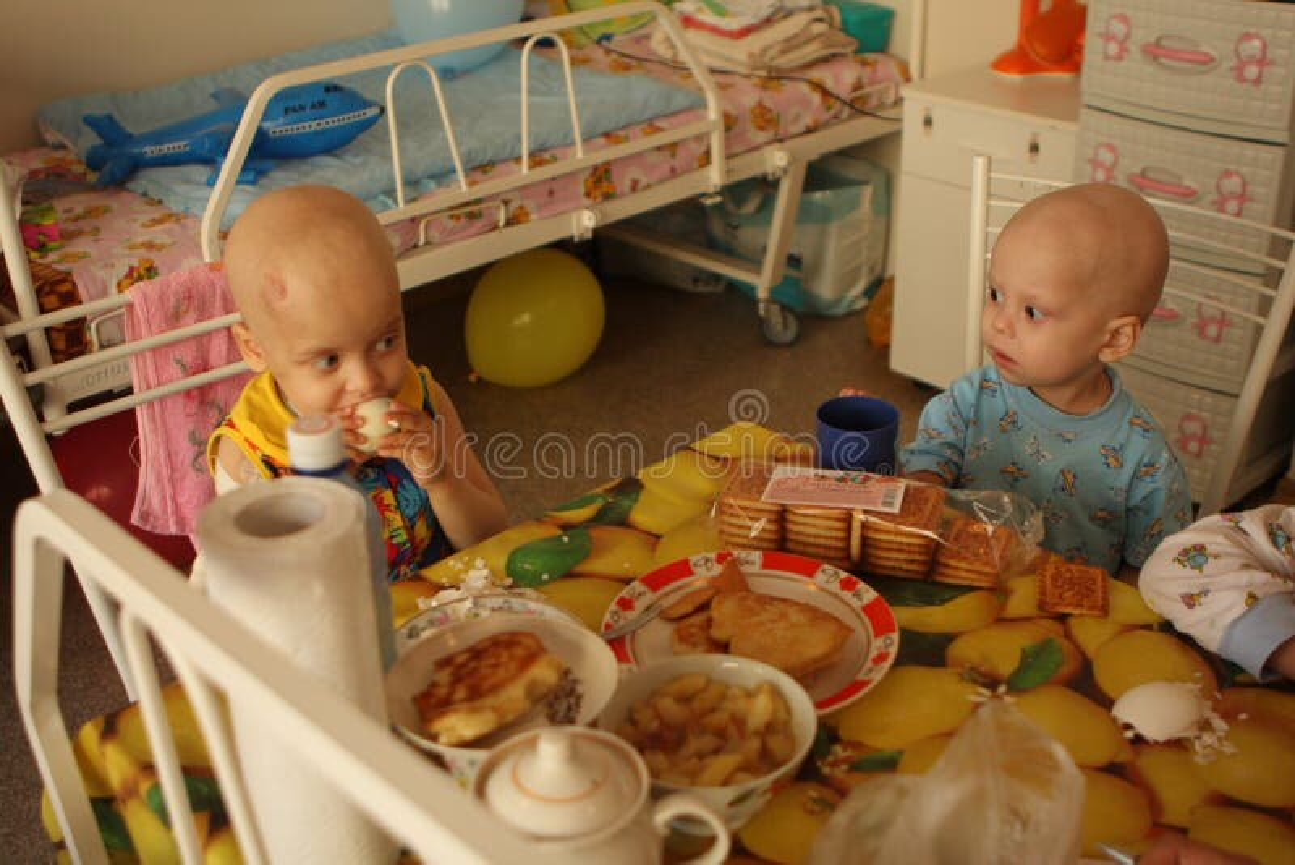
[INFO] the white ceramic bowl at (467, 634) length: 0.5 ft
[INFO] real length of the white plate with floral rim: 0.7 ft
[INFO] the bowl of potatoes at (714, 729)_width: 0.5 ft
